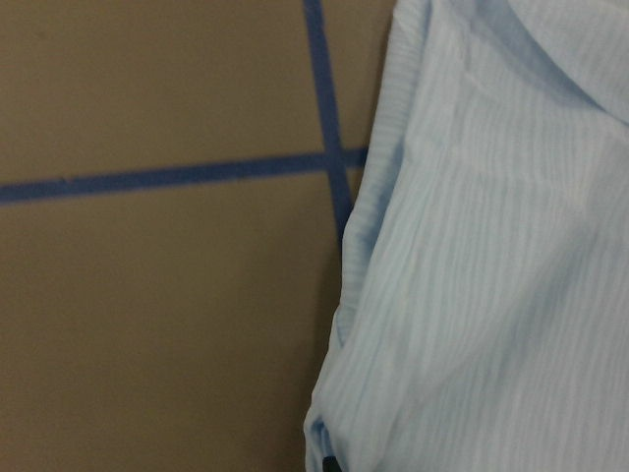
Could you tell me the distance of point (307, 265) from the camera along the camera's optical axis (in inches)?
8.57

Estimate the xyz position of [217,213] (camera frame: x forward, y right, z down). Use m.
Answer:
(0.220, -0.047, -0.012)

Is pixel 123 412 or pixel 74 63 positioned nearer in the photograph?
pixel 123 412

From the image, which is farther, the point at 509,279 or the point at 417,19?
the point at 417,19

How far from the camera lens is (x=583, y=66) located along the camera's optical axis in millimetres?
232

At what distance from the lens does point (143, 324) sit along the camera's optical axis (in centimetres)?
21.1

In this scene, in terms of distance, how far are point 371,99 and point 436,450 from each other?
0.545 ft

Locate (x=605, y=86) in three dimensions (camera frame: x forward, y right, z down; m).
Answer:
(0.232, 0.148, -0.078)

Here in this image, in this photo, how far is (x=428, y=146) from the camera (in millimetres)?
218

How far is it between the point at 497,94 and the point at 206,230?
0.531 feet

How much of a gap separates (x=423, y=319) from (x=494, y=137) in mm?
101

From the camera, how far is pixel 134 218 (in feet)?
0.714

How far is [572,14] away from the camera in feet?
0.760

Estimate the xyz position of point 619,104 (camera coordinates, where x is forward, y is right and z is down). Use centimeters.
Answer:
(23.2, 15.5, -6.8)

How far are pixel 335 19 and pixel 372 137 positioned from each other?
0.228 feet

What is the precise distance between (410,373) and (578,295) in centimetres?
9.8

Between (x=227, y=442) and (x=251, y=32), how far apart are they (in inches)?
7.85

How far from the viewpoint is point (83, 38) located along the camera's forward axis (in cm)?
23.0

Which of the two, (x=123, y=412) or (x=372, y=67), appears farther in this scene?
(x=372, y=67)

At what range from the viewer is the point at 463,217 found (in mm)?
213

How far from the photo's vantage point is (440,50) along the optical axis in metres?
0.230
